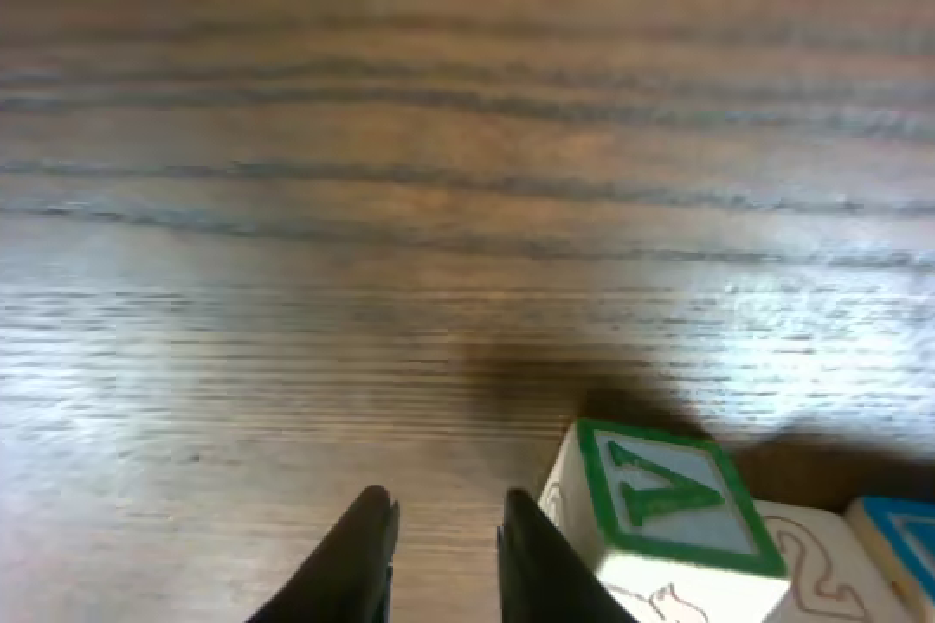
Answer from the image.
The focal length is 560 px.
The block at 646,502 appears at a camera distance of 9cm.
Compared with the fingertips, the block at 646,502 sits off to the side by 3cm right.
